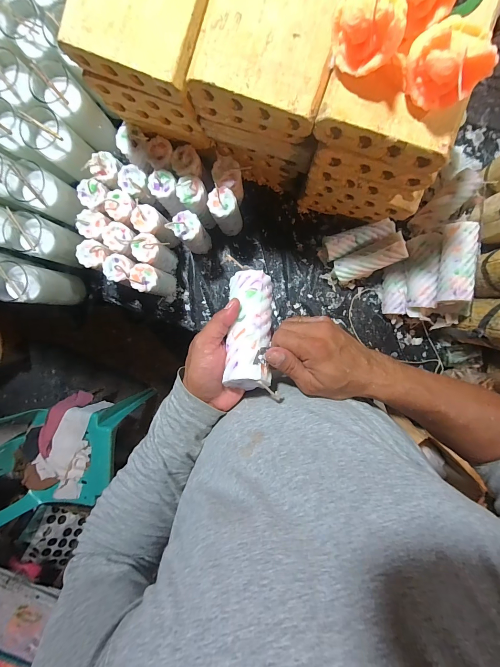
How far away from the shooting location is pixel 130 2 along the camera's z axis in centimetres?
34.2

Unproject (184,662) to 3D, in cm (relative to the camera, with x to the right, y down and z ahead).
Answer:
(-3.6, 18.0, 15.4)

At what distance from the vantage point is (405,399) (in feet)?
1.038

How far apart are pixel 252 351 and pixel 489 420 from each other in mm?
276

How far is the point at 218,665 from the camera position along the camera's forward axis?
150 mm

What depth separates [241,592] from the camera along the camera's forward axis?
0.568 feet

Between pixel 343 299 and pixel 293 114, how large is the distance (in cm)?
38.5

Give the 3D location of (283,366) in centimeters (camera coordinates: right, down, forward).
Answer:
(3.6, 3.5, 30.0)

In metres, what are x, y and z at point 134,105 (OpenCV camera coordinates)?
(-0.179, -0.354, 0.439)

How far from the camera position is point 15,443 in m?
1.017

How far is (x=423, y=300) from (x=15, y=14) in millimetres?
869

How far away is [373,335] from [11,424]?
1.740 meters

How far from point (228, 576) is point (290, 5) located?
21.57 inches

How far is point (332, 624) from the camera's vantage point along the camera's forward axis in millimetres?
155

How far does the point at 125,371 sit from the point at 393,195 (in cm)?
147.2

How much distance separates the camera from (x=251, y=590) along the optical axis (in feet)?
0.568

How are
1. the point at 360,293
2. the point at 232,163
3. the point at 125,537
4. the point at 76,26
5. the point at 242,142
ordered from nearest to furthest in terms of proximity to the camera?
the point at 125,537 < the point at 76,26 < the point at 242,142 < the point at 232,163 < the point at 360,293

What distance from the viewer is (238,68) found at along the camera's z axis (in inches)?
12.88

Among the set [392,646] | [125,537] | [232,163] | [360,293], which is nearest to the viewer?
[392,646]

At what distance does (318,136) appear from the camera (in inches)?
14.19

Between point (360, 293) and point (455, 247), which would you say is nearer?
point (455, 247)

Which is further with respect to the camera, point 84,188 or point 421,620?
point 84,188

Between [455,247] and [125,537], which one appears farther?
[455,247]
